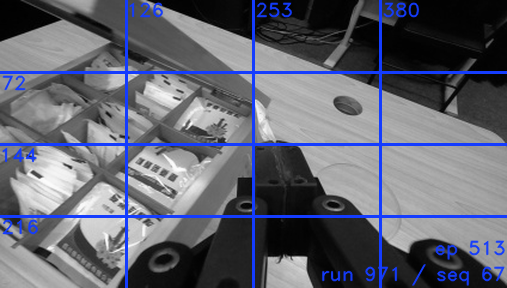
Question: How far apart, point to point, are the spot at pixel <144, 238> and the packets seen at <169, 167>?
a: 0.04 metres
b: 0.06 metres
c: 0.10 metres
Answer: b: 0.06 metres

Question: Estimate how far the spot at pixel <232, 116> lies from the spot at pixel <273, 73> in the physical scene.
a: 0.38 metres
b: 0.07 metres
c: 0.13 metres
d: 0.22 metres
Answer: d: 0.22 metres

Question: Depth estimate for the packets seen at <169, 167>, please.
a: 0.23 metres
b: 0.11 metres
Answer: a: 0.23 metres

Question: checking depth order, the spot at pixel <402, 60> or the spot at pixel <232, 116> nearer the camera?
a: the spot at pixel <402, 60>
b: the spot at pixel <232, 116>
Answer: b: the spot at pixel <232, 116>

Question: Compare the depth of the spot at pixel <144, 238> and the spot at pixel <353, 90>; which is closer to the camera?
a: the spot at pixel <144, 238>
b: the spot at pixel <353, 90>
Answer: a: the spot at pixel <144, 238>

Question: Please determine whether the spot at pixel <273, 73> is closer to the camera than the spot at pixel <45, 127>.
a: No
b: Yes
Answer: a: No

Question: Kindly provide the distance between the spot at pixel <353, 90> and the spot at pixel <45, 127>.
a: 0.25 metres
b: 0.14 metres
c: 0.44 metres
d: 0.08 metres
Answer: c: 0.44 metres

